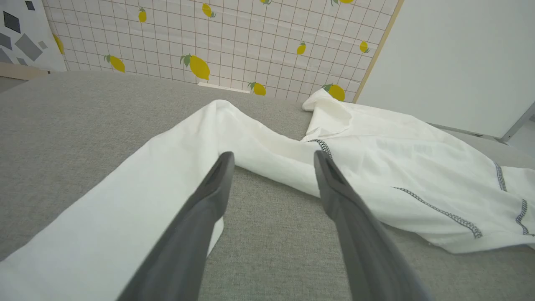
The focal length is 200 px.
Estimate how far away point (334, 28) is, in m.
0.739
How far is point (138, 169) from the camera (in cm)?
18.5
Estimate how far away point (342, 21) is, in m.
0.724
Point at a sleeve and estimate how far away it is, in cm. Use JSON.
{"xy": [126, 209], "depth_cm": 15.7}
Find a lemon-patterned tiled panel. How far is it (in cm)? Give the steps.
Location: (234, 37)
Edge pixels: (64, 50), (376, 50)
Apparent span = 376 - 64 = 312 px
True span ~ 124.7 cm
Distance = focal length * true span / apparent span = 200 * 124.7 / 312 = 79.9 cm
